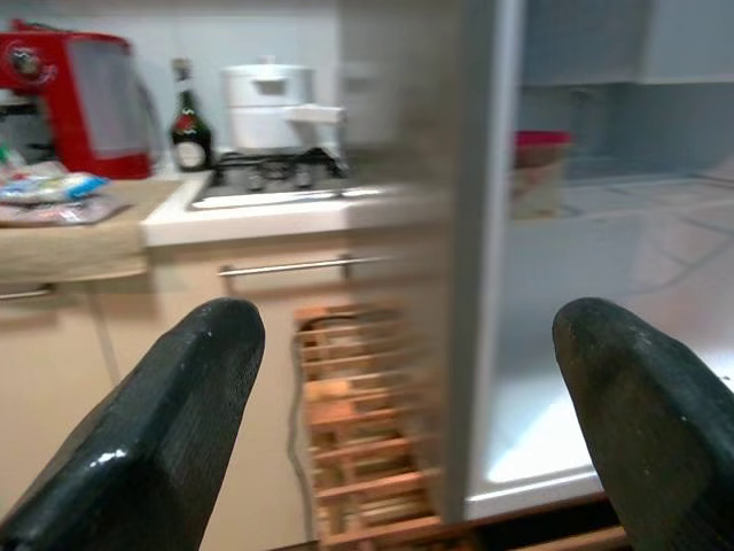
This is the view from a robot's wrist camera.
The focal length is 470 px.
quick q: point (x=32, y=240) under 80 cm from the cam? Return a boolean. true
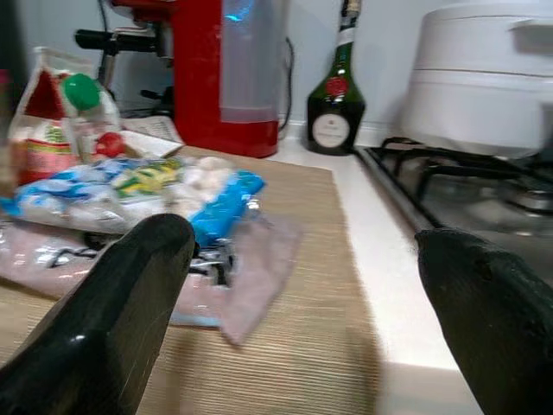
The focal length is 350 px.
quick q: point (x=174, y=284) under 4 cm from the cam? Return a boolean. false
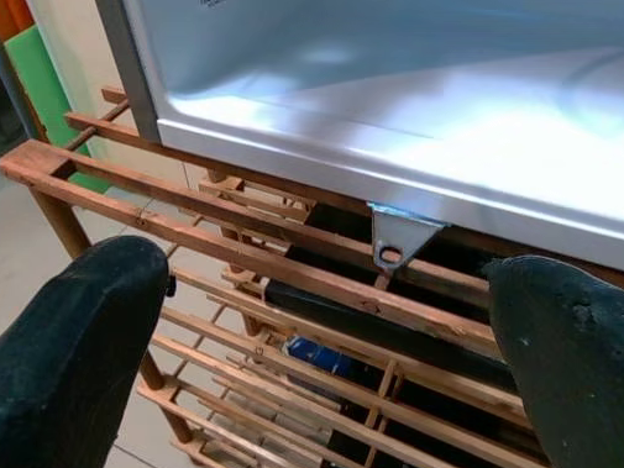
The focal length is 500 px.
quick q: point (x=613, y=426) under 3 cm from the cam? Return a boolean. false
